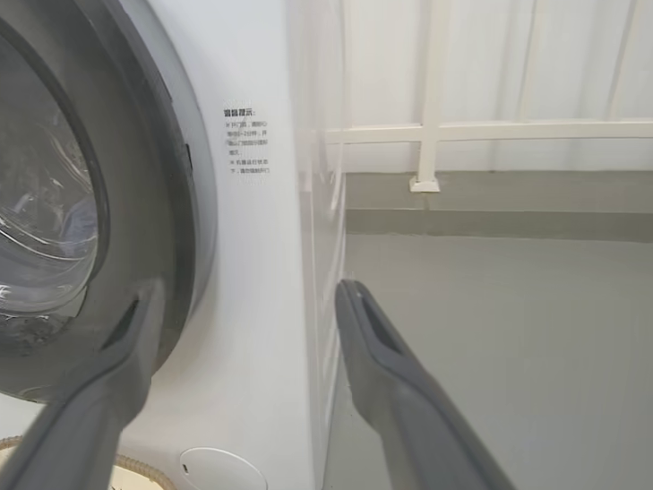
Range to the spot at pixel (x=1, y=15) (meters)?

Approximately 0.238 meters.

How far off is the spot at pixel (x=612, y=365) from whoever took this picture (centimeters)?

Approximately 73.1 centimeters.

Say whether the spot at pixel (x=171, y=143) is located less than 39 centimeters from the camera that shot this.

Yes.

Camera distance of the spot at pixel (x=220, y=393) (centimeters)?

Approximately 42.1 centimeters.

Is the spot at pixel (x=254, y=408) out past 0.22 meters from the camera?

Yes.

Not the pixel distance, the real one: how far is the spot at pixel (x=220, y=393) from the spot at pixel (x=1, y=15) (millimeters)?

Approximately 361 millimeters.

